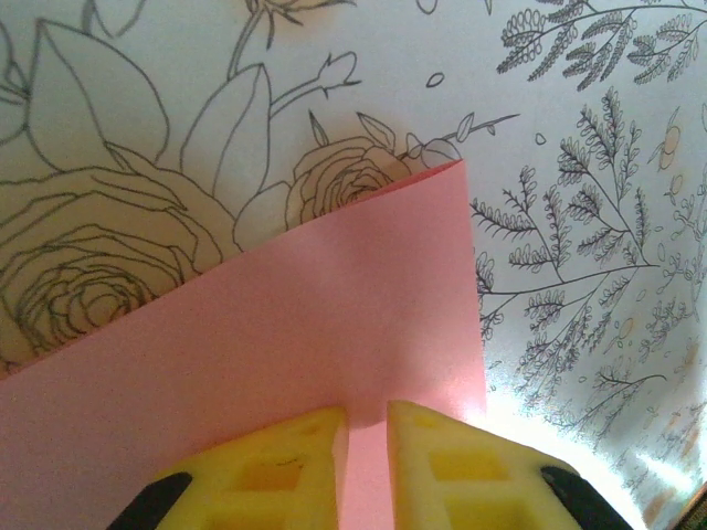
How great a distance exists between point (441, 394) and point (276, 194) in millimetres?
67

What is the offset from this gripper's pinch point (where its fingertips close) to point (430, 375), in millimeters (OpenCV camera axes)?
(15, -9, 7)

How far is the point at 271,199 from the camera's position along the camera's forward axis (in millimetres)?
68

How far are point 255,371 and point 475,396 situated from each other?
6.7cm

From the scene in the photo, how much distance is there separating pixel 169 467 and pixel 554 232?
10.4 cm

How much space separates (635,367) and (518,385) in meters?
0.088

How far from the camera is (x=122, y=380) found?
0.204ft

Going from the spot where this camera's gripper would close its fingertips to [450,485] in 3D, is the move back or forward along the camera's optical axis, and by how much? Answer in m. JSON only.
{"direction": "back", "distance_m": 0.034}

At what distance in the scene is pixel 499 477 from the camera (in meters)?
0.064

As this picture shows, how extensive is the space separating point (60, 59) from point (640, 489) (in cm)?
32.4

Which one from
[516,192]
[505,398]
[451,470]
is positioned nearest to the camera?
[451,470]

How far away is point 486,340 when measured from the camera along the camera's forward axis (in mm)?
114

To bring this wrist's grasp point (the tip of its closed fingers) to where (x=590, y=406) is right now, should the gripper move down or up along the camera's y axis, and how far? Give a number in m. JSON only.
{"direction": "down", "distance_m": 0.021}

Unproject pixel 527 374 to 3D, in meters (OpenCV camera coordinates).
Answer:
(0.052, 0.034, 0.132)

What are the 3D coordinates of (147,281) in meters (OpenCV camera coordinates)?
(-0.030, 0.002, 0.062)

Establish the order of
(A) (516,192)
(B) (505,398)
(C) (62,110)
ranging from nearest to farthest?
(C) (62,110), (A) (516,192), (B) (505,398)

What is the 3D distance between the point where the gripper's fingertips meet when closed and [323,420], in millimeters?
16

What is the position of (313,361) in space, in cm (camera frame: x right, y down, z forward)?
(-0.8, 1.8, 8.0)

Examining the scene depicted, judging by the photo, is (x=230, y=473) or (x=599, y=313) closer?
(x=230, y=473)

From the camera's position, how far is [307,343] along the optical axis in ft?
0.255

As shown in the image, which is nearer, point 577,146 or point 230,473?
point 230,473

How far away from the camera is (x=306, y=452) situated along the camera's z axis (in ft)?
0.229

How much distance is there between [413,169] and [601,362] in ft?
0.413

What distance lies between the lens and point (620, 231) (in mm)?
136

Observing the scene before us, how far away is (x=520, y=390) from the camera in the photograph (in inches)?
5.24

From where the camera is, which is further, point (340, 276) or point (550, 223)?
point (550, 223)

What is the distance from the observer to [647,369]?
0.192 m
